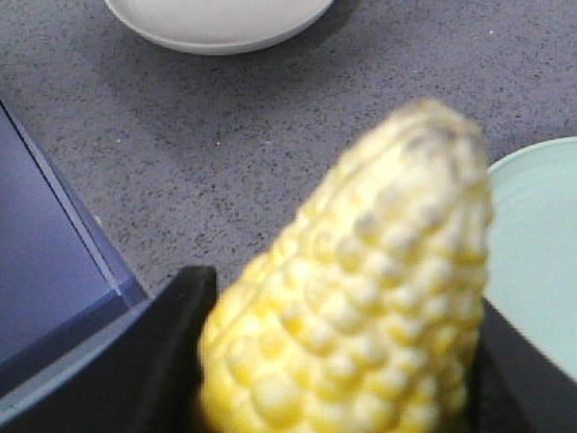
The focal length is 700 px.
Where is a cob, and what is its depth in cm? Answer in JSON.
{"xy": [338, 345], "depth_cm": 7.7}
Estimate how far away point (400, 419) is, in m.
0.077
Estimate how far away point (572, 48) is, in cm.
51.8
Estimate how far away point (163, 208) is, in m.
0.440
